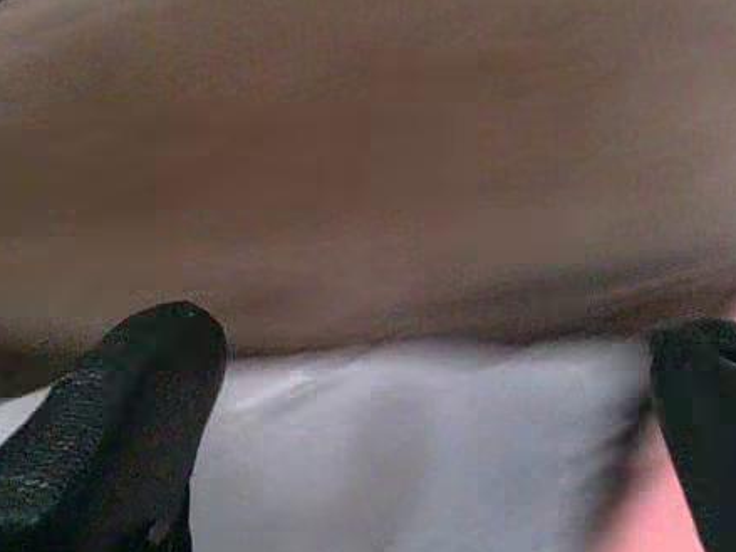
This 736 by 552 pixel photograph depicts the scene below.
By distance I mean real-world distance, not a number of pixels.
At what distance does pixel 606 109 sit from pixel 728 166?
54 mm

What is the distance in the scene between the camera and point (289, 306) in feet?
0.890

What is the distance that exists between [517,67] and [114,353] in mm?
260

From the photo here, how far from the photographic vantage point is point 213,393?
0.100m

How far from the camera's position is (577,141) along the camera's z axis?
0.278m

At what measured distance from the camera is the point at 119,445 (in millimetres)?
67

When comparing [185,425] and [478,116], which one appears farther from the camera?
[478,116]

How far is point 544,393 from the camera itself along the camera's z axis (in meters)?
0.224

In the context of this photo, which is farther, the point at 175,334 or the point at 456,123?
the point at 456,123

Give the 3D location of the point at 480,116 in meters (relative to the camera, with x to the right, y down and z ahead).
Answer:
(0.047, -0.066, 0.286)

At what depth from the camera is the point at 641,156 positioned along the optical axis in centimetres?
27.5

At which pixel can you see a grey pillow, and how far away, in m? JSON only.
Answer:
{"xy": [388, 525], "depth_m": 0.219}

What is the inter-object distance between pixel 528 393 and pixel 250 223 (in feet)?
0.424

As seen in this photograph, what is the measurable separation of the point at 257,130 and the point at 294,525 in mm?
165

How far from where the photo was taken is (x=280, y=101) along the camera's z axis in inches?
11.93

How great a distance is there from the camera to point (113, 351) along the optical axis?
0.080 m

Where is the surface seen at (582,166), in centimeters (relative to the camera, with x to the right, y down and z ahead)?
(8.6, -4.3, 27.3)

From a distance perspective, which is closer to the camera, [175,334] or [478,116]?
[175,334]
